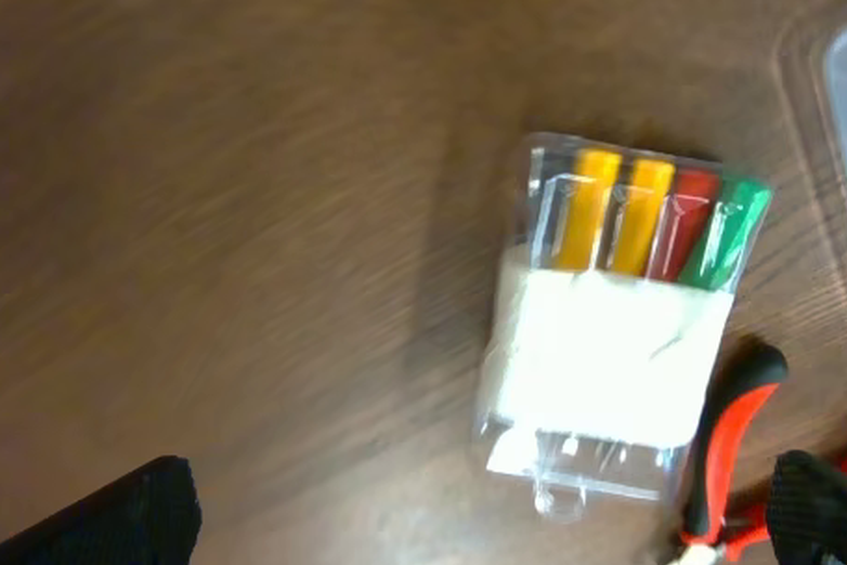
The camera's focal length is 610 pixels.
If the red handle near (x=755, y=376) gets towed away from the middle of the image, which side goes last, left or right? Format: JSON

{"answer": "left"}

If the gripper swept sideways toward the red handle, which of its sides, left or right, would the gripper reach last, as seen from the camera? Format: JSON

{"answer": "right"}

